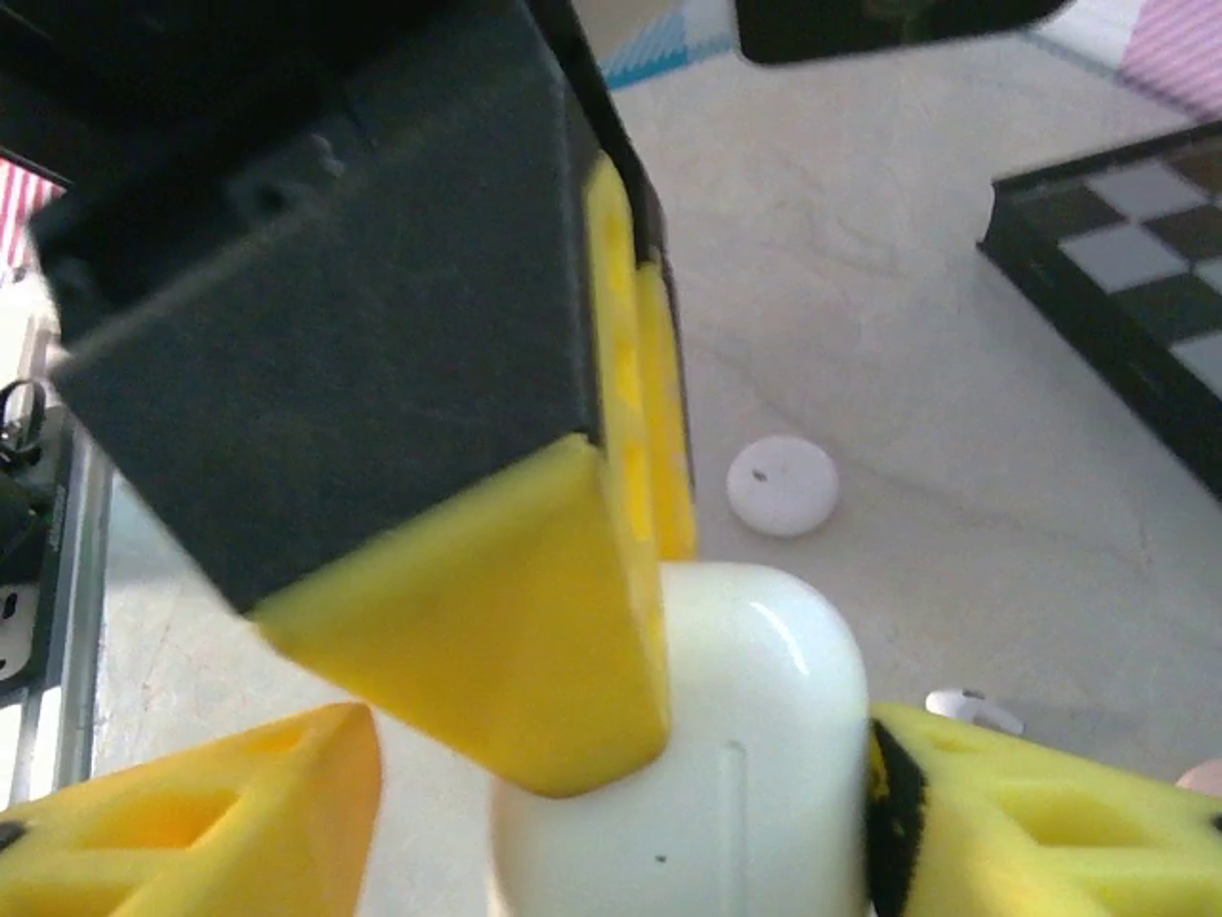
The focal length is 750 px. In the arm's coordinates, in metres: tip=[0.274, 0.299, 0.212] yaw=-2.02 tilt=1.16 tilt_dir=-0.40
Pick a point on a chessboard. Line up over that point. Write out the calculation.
Chessboard: at (1110, 237)
Where the gripper would land: (614, 744)
Gap right in the picture: about 0.231 m
Gap up in the picture: about 0.283 m
Picture right, in the arm's axes = (cos(yaw), sin(yaw)) = (cos(-2.02), sin(-2.02)) = (-0.434, -0.901)
Picture up, in the arm's axes = (-sin(yaw), cos(yaw)) = (0.901, -0.434)
Move = gap right * picture right + gap up * picture up = 0.231 * (-0.434, -0.901) + 0.283 * (0.901, -0.434) = (0.155, -0.331) m
Goal = tip + move = (0.274, 0.299) + (0.155, -0.331) = (0.429, -0.032) m
Length of the move = sqrt(0.155^2 + (-0.331)^2) = 0.365 m
Lined up already (within 0.02 m)? 0.365 >= 0.02, so no
